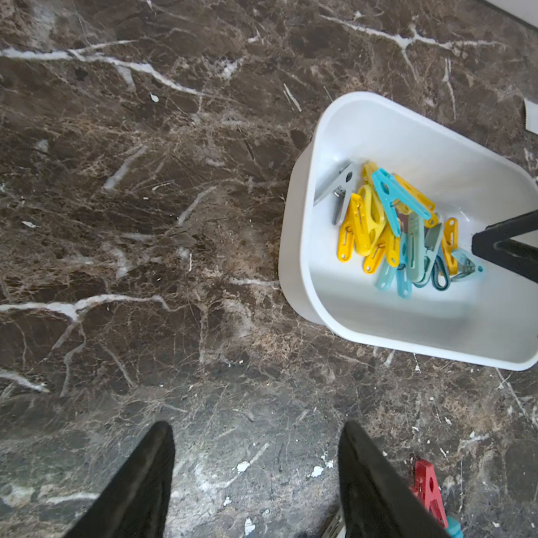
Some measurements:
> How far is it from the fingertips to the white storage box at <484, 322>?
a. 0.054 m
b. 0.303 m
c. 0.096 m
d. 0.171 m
b
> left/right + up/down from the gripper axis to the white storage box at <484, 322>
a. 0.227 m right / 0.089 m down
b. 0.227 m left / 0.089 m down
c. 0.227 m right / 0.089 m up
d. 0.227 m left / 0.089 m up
a
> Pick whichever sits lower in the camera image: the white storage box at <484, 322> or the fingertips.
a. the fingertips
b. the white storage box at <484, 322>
a
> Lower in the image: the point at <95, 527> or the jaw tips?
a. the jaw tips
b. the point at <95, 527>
b
